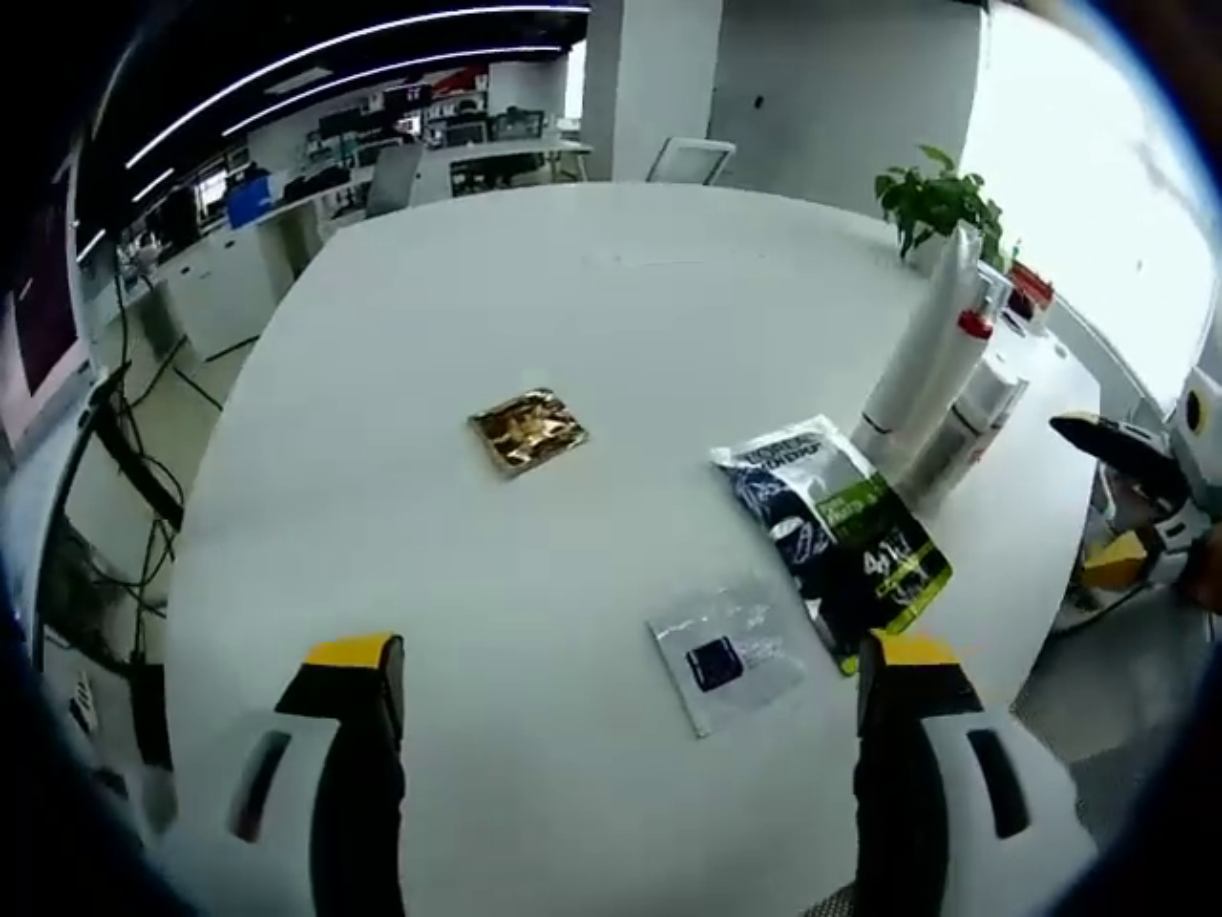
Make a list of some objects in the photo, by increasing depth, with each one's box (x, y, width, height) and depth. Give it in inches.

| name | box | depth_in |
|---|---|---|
| clear plastic bag | [649, 583, 157, 154] | 6.8 |
| white bottle | [852, 222, 139, 258] | 7.3 |
| black green snack pouch | [710, 416, 241, 258] | 8.1 |
| gold foil packet | [470, 388, 118, 90] | 10.4 |
| white chair | [647, 138, 90, 47] | 38.6 |
| gray office chair | [365, 143, 59, 75] | 51.1 |

